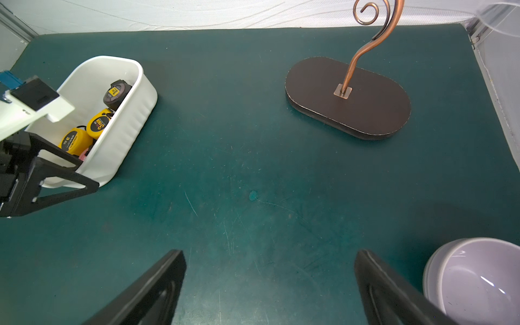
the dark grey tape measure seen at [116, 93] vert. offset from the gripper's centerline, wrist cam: 0.04 m up
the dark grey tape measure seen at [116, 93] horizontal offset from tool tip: 0.29 m to the left
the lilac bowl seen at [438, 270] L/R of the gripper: right
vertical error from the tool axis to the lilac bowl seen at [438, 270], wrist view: 0.09 m down
